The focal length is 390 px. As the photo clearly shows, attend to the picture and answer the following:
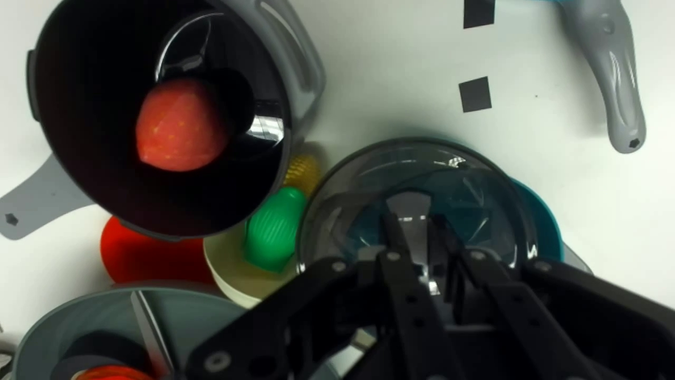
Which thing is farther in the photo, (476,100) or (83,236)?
(83,236)

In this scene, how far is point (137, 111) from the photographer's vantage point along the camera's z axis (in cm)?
21.9

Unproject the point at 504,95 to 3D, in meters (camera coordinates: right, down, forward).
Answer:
(0.104, -0.060, 0.243)

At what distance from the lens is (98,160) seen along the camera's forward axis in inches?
7.63

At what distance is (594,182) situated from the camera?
10.37 inches

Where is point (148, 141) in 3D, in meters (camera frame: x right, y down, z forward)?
(-0.098, -0.025, 0.199)

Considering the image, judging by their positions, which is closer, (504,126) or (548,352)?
(548,352)

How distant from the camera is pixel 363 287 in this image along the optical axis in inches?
4.75

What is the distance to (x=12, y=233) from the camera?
0.211m

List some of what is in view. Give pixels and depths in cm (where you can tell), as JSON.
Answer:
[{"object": "lid", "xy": [343, 184]}, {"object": "blue pot", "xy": [550, 227], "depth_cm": 18.6}]

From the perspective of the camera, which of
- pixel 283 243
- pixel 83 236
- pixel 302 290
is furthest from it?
pixel 83 236

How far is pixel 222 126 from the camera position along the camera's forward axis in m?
0.216

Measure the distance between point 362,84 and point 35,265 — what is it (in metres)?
0.275

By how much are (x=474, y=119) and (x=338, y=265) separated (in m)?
0.171

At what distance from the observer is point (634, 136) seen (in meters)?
0.228

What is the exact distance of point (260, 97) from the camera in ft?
0.792

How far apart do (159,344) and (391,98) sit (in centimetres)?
24.2

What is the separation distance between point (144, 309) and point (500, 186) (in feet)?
0.808
